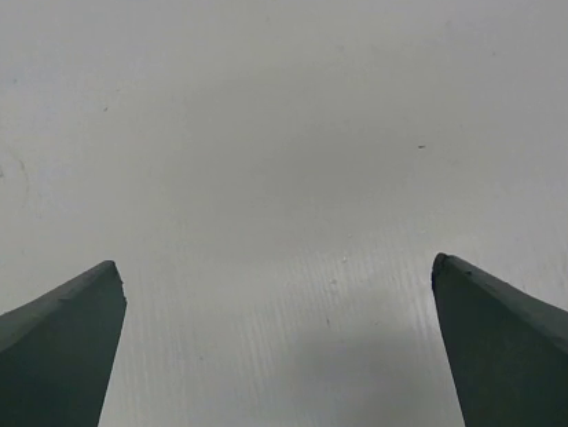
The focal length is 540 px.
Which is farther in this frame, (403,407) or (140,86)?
(140,86)

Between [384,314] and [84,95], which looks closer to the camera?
[384,314]

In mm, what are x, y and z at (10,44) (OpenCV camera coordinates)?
(-200, -123, 386)

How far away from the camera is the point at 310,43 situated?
35.1cm

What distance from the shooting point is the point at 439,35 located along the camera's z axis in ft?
1.114

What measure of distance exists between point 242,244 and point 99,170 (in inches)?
4.35

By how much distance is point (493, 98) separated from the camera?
0.326 m

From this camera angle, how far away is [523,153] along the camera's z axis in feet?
1.039

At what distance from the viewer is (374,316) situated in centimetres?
31.0

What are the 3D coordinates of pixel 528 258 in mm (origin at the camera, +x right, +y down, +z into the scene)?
(139, 25, 305)

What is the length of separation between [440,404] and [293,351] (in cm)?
8.6

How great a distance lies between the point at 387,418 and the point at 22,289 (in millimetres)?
240

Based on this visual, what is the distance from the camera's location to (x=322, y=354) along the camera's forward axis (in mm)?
310

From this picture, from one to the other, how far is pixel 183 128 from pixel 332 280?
0.138 metres

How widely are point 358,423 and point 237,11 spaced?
273 mm

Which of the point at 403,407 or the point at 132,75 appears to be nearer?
the point at 403,407

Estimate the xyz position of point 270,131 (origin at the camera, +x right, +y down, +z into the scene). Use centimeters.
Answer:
(-0.9, -5.2, 34.2)

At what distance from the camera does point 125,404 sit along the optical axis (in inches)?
12.64

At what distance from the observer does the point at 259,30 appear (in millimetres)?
358

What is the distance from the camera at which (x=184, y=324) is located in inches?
12.80

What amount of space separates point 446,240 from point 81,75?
268 millimetres
